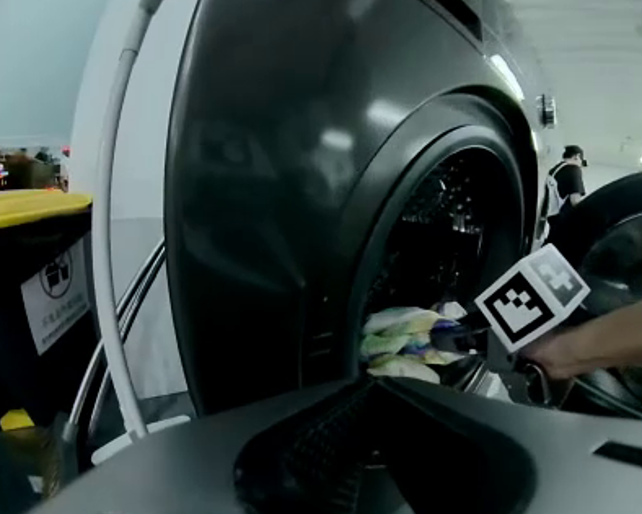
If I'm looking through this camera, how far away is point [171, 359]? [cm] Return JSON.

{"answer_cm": 65.6}

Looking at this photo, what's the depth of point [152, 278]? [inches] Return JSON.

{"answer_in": 19.6}

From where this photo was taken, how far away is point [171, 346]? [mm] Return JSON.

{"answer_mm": 650}

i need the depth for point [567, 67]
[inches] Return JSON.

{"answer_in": 59.3}

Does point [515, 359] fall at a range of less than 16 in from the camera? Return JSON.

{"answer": true}

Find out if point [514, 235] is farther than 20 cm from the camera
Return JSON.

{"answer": true}

